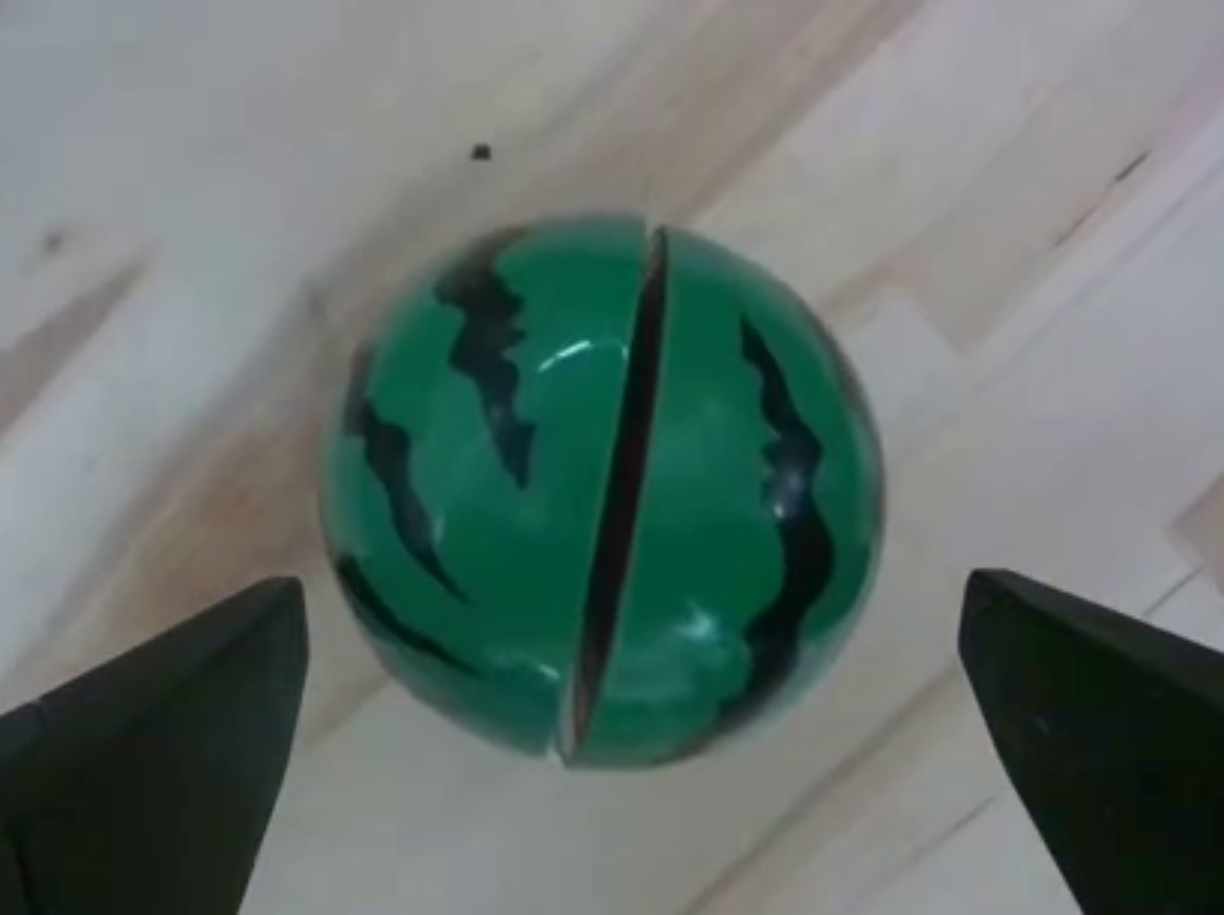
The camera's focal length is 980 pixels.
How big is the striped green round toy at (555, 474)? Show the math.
True size ≈ 5.6 cm
Opposite edges: (341, 403), (869, 579)
Size in the image = √((869 − 341)² + (579 − 403)²) = 557 px
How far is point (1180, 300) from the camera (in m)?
0.153
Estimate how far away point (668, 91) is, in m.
0.145
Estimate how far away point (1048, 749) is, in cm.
9.1
